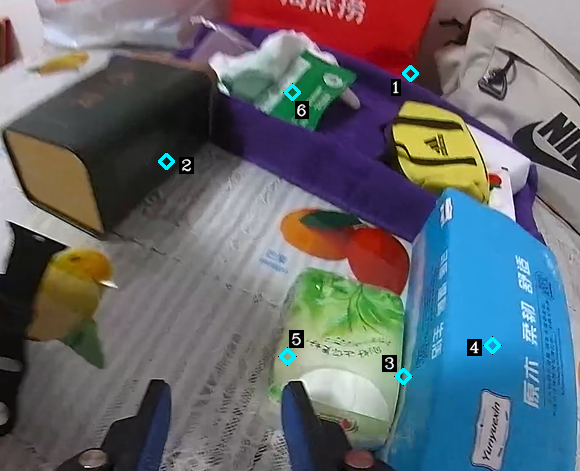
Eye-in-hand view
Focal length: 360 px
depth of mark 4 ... 11.9 centimeters
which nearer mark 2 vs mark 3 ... Mark 3
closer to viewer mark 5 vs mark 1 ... Mark 5
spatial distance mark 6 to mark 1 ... 17.1 centimeters
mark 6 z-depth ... 29.4 centimeters
